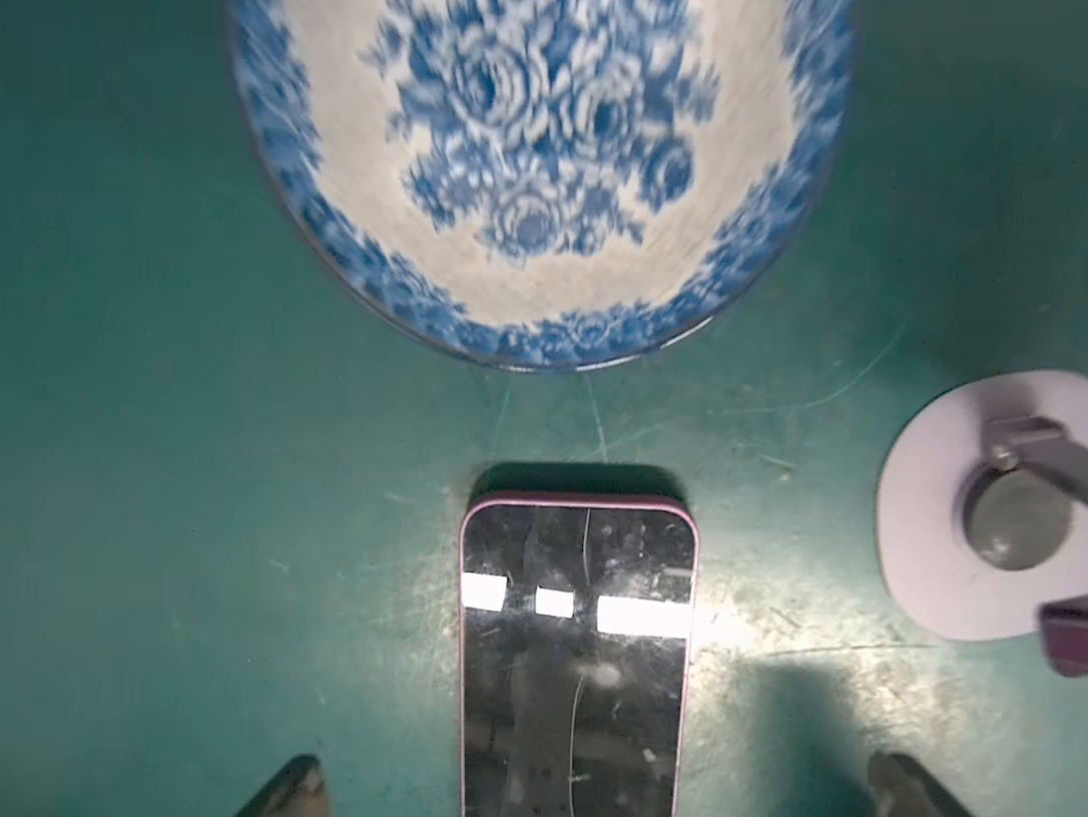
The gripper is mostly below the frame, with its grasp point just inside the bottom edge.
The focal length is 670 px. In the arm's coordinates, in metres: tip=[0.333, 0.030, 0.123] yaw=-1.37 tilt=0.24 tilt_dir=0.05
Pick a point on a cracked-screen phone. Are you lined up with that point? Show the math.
Cracked-screen phone: pixel (579, 571)
Spot straight below the gripper: (585, 513)
Offset right in the image ≈ -0.001 m
Offset up in the image ≈ -0.017 m
Image right, in the arm's axes = (cos(yaw), sin(yaw)) = (cos(-1.37), sin(-1.37)) = (0.199, -0.980)
Image up, in the arm's axes = (-sin(yaw), cos(yaw)) = (0.980, 0.199)
Move = offset right × image right + offset up × image up = -0.001 × (0.199, -0.980) + (-0.017) × (0.980, 0.199) = (-0.017, -0.002) m
Goal = tip + move = (0.333, 0.030) + (-0.017, -0.002) = (0.316, 0.028) m
Distance to move = √((-0.017)² + (-0.002)²) = 0.017 m
Lined up (within 0.02 m)? 0.017 < 0.02, so yes
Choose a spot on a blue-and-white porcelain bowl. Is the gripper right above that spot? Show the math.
Blue-and-white porcelain bowl: pixel (545, 36)
Spot straight below the gripper: (585, 513)
Offset right in the image ≈ -0.009 m
Offset up in the image ≈ 0.120 m
Image right, in the arm's axes = (cos(yaw), sin(yaw)) = (cos(-1.37), sin(-1.37)) = (0.199, -0.980)
Image up, in the arm's axes = (-sin(yaw), cos(yaw)) = (0.980, 0.199)
Move = offset right × image right + offset up × image up = -0.009 × (0.199, -0.980) + 0.120 × (0.980, 0.199) = (0.116, 0.033) m
Goal = tip + move = (0.333, 0.030) + (0.116, 0.033) = (0.449, 0.063) m
Distance to move = √(0.116² + 0.033²) = 0.121 m
Lined up (within 0.02 m)? 0.121 ≥ 0.02, so no
